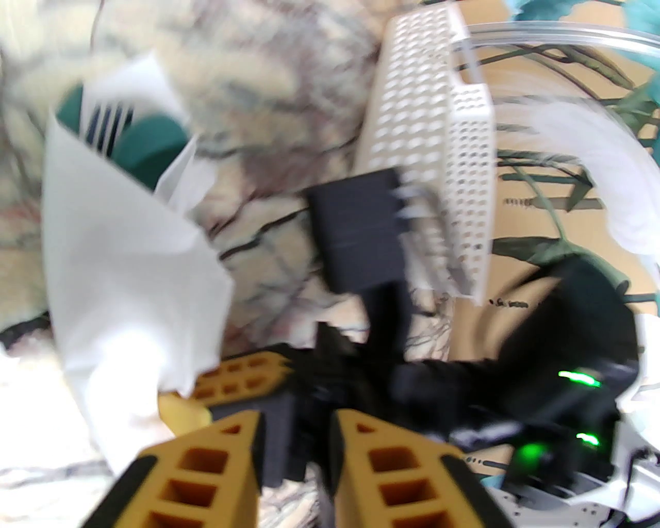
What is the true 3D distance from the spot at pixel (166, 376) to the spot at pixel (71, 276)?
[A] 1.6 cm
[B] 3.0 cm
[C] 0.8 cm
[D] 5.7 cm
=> D
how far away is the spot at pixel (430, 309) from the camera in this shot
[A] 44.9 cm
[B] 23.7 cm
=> A
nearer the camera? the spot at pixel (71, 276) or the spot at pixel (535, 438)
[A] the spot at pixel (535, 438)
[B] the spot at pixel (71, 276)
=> B
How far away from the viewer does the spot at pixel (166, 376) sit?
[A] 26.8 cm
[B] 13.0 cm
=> B
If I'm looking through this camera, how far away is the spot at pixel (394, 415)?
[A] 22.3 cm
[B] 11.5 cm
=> B
